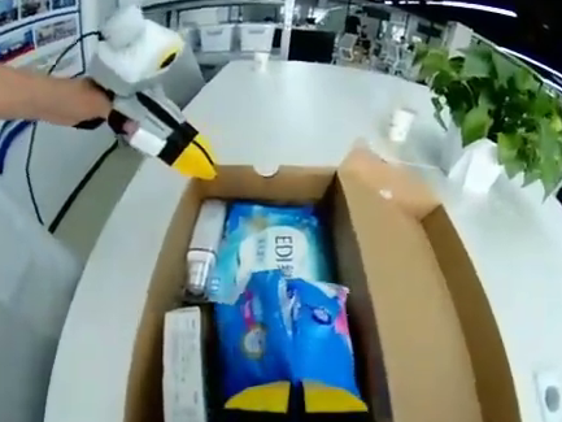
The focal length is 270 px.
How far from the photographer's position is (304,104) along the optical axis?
730 mm

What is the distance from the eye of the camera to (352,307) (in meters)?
0.195

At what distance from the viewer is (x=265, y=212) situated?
308 millimetres

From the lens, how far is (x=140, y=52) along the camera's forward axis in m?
0.187

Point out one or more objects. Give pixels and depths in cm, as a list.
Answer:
- potted plant (499,101): 33.5 cm
- white tube (203,251): 24.8 cm
- flat white carton (183,374): 14.2 cm
- open cardboard shoe box (148,348): 15.1 cm

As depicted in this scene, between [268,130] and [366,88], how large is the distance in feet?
2.146

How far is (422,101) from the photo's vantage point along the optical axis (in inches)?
40.15

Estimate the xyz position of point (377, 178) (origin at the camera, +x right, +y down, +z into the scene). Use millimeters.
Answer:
(111, -40, 305)

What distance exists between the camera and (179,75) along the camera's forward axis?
1149mm

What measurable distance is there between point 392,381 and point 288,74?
1.131 meters

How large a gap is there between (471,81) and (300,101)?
0.479 meters

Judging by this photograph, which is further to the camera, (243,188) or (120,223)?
(120,223)

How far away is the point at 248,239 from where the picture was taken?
0.280 metres

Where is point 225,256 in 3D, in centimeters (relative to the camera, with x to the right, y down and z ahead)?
(-5.5, 4.4, 26.3)

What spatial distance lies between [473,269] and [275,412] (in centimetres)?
26.6

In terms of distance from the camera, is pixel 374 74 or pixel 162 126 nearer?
pixel 162 126

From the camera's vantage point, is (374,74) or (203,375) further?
(374,74)

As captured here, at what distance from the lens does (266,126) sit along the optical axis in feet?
1.923
